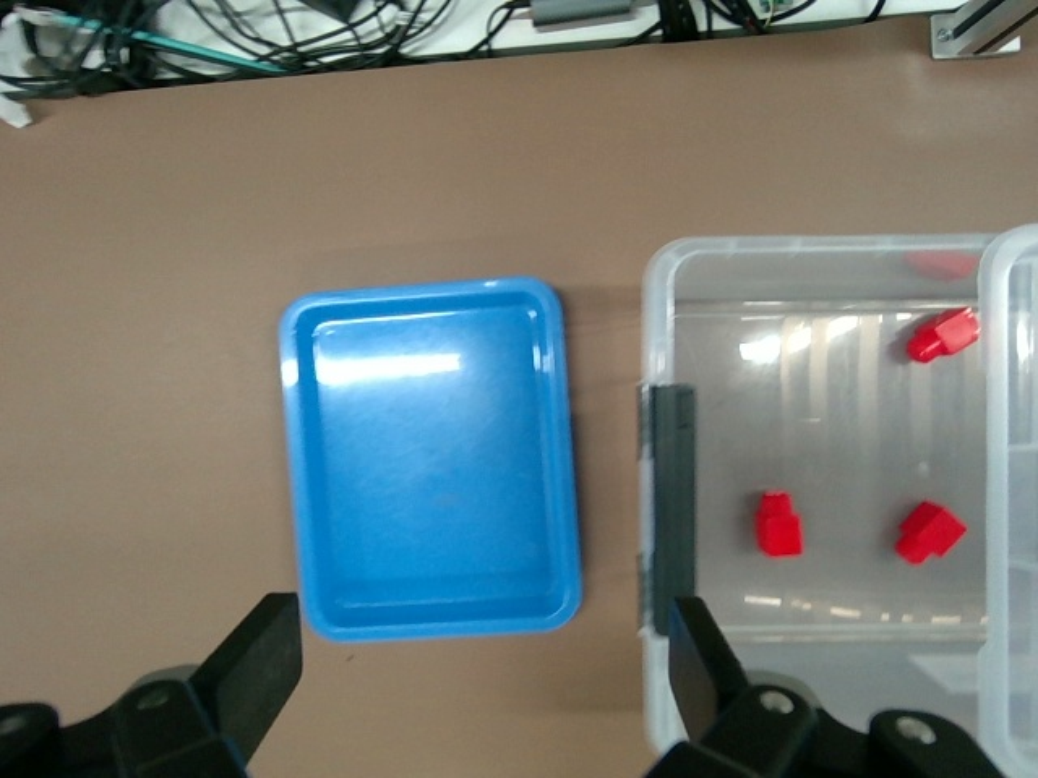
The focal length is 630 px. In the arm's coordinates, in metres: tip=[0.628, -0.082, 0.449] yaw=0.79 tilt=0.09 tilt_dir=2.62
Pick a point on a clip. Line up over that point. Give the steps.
Clip: at (669, 487)
Where the gripper would land: (526, 461)
Gap right in the image ≈ 0.103 m
Gap up in the image ≈ -0.002 m
Image right, in the arm's axes = (cos(yaw), sin(yaw)) = (cos(0.79), sin(0.79)) = (0.704, 0.710)
Image up, in the arm's axes = (-sin(yaw), cos(yaw)) = (-0.710, 0.704)
Move = gap right × image right + gap up × image up = 0.103 × (0.704, 0.710) + (-0.002) × (-0.710, 0.704) = (0.074, 0.072) m
Target = tip + move = (0.628, -0.082) + (0.074, 0.072) = (0.702, -0.010) m
Distance to move = √(0.074² + 0.072²) = 0.103 m
Lined up already (within 0.02 m)? 0.103 ≥ 0.02, so no
